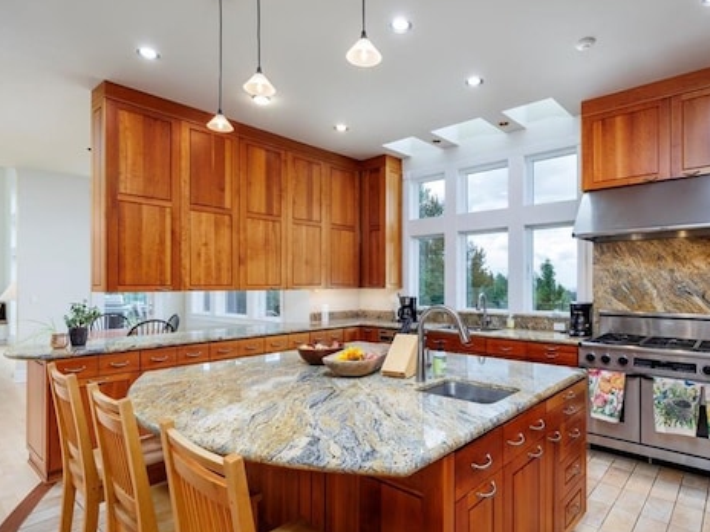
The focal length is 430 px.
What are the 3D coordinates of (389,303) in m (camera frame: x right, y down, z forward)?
(0.49, 0.51, 5.76)

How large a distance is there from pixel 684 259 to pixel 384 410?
315 cm

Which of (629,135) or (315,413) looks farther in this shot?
(629,135)

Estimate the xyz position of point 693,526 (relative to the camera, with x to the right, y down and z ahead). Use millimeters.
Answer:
(1938, 1493, 2186)

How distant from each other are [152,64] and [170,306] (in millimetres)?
6400

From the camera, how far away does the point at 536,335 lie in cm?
374

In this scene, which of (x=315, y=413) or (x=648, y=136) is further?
(x=648, y=136)

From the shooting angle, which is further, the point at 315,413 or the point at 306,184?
the point at 306,184

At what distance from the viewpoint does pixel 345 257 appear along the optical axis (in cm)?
567

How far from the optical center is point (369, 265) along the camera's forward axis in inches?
226

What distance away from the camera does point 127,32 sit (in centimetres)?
309

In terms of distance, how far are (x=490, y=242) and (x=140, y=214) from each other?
11.5 feet

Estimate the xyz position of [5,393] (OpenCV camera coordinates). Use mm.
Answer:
(-4210, 1582, 5783)

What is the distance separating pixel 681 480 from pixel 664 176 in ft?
7.52

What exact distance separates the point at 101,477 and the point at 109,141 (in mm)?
2905

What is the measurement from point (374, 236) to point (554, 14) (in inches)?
136

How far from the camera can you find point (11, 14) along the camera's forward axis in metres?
2.95

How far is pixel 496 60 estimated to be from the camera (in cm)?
314

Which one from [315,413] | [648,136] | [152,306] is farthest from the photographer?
[152,306]

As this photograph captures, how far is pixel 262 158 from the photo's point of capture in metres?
4.90

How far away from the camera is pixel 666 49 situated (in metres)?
2.85

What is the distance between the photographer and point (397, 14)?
106 inches

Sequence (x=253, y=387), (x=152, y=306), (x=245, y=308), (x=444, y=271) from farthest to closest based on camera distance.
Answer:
1. (x=152, y=306)
2. (x=245, y=308)
3. (x=444, y=271)
4. (x=253, y=387)
